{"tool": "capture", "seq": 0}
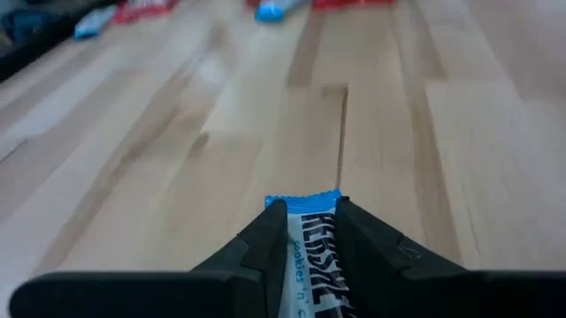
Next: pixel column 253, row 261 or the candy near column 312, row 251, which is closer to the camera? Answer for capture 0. Pixel column 253, row 261
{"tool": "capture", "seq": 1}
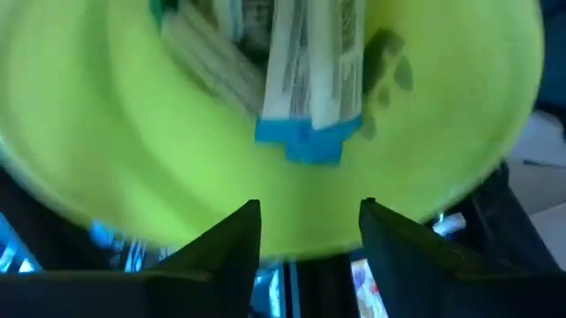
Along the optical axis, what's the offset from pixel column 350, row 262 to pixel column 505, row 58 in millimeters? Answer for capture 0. 70 millimeters
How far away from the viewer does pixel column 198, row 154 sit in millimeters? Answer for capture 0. 146 millimeters
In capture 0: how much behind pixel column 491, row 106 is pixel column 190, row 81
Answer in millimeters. 73 millimeters
